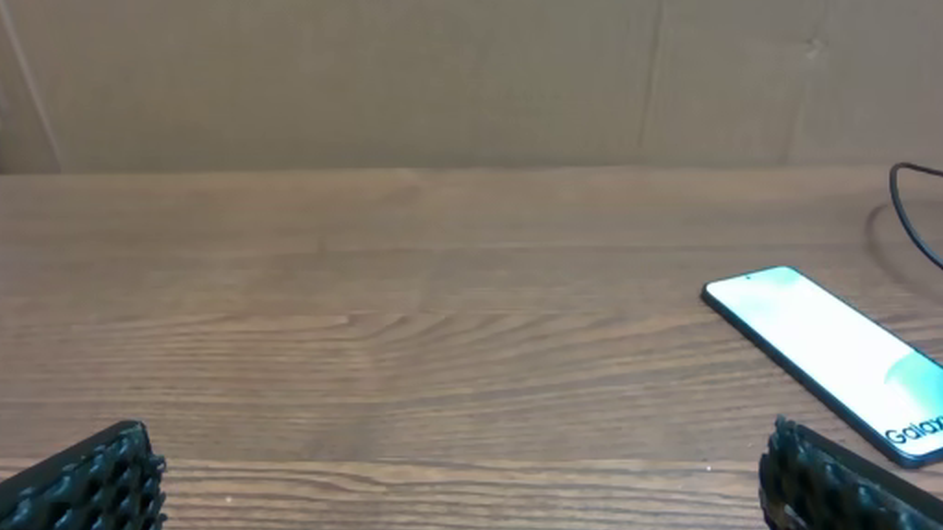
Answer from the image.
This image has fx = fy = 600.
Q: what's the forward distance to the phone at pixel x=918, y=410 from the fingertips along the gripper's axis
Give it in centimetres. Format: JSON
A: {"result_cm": 16.9}
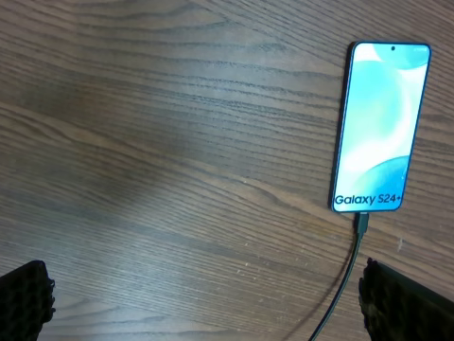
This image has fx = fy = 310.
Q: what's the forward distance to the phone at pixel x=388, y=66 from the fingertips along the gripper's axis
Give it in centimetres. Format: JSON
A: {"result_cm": 21.2}
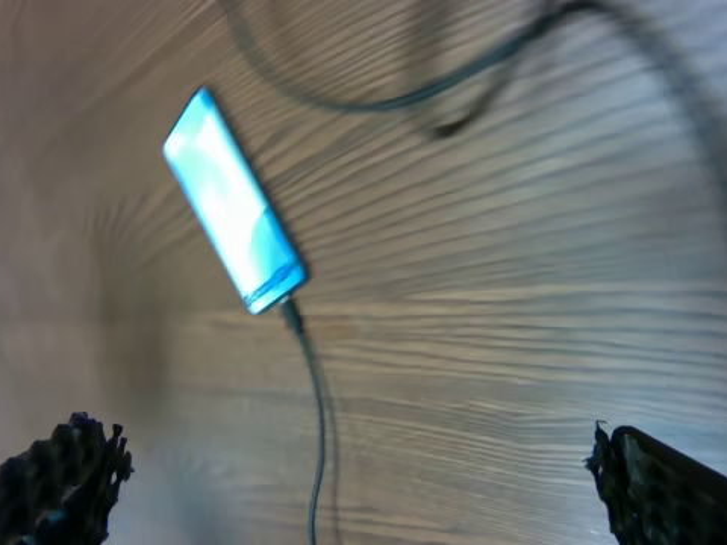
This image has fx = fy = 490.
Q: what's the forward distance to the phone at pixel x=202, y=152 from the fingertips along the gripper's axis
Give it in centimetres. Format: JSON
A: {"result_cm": 29.2}
